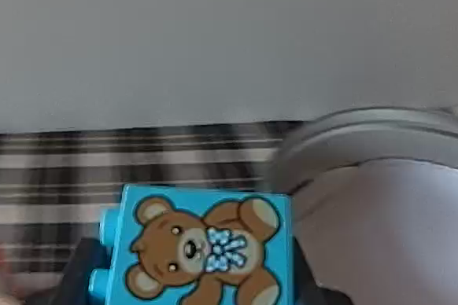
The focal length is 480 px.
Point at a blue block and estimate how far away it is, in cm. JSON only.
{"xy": [198, 275], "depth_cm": 9.1}
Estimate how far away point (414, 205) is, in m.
0.332
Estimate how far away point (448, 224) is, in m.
0.313
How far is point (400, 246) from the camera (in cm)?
29.3
